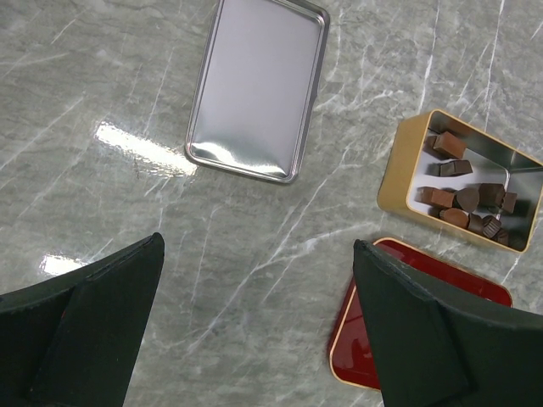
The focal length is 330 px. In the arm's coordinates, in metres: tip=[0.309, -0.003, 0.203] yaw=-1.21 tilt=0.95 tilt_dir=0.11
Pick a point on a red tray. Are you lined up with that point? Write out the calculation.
Red tray: pixel (351, 358)
Where the gripper would land if it went straight down: (203, 227)
Offset right in the picture ≈ 0.168 m
Offset up in the picture ≈ -0.151 m
Picture right, in the arm's axes = (cos(yaw), sin(yaw)) = (cos(-1.21), sin(-1.21)) = (0.353, -0.936)
Picture up, in the arm's axes = (-sin(yaw), cos(yaw)) = (0.936, 0.353)
Move = offset right × picture right + offset up × picture up = 0.168 × (0.353, -0.936) + (-0.151) × (0.936, 0.353) = (-0.082, -0.211) m
Target = tip + move = (0.309, -0.003) + (-0.082, -0.211) = (0.227, -0.214) m
Distance to move = √((-0.082)² + (-0.211)²) = 0.226 m
Lined up (within 0.02 m)? 0.226 ≥ 0.02, so no
